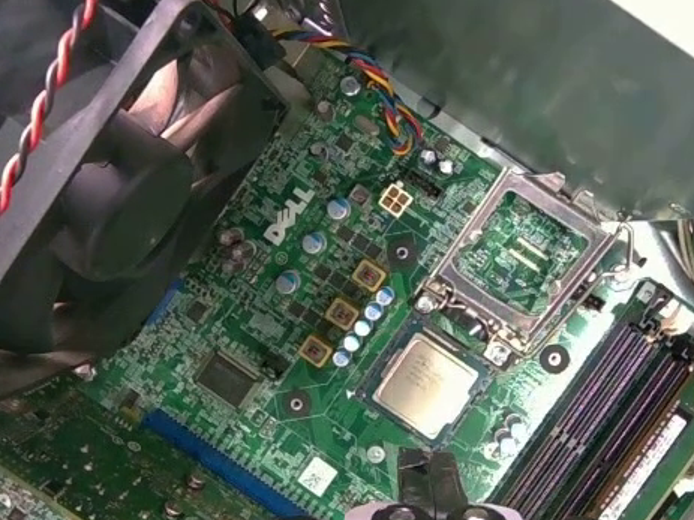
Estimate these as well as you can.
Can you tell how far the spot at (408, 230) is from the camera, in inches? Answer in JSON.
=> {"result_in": 9.4}
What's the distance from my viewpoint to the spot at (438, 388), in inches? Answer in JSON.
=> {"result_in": 9.3}
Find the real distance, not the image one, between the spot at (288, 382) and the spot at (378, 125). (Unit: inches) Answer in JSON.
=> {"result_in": 4.4}
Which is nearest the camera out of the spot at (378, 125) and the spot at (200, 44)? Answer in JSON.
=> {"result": "spot at (200, 44)"}
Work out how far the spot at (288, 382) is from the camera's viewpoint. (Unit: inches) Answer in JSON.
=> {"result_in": 9.7}
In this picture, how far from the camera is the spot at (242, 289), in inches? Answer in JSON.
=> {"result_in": 9.7}
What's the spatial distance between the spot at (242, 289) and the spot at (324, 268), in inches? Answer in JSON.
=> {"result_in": 1.4}
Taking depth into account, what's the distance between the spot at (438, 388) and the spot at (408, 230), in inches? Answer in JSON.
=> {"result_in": 2.5}
